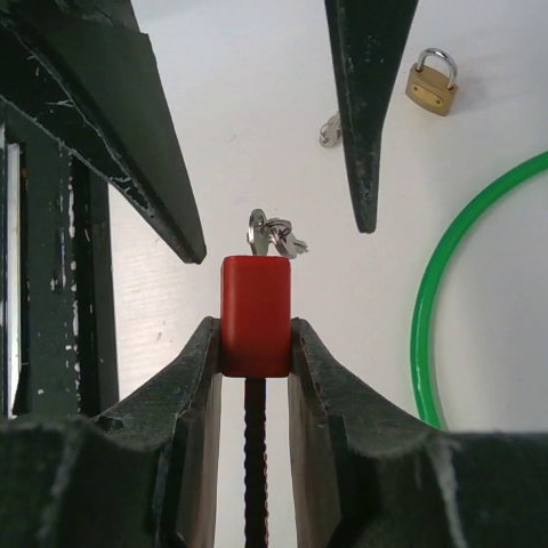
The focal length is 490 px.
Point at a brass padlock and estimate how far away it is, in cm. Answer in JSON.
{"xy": [432, 86], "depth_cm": 35.5}
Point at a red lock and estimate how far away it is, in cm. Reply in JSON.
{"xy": [257, 331], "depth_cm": 12.1}
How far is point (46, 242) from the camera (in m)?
0.400
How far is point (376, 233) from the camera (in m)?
0.364
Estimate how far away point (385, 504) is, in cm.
5.2
